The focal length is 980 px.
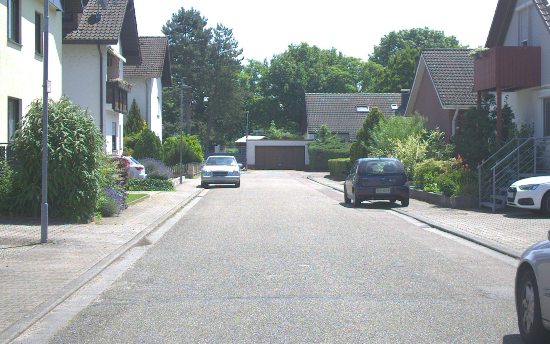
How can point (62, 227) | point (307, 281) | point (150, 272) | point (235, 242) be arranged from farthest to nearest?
point (62, 227) → point (235, 242) → point (150, 272) → point (307, 281)

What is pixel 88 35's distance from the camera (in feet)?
141

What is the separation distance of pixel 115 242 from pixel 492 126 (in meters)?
15.3

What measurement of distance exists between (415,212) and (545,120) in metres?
6.22

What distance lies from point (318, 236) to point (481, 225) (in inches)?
180

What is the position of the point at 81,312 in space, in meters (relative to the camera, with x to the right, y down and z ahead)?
(-1.89, 1.41, 9.68)

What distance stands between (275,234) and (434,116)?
26.1 meters

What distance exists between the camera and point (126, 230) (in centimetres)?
1886

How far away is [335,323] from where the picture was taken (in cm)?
870

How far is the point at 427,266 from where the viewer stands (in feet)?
43.7

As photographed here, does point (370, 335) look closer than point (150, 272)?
Yes

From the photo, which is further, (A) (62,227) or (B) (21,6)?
(B) (21,6)

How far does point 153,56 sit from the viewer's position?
64.9m

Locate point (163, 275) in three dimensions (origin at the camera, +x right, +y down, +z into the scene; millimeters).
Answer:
(-1394, 1352, 12500)

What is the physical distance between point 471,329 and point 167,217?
48.2ft

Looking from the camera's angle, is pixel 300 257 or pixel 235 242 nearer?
pixel 300 257

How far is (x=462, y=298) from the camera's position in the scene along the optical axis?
10.5 m

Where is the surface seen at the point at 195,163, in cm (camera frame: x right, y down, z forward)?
(-465, -28, 5906)

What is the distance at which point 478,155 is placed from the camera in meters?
29.4

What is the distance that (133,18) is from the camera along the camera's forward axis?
5025cm

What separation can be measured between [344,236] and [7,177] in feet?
28.4

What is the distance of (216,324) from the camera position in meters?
8.65

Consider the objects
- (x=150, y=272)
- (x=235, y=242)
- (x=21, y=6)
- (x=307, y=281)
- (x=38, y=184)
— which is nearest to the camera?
(x=307, y=281)
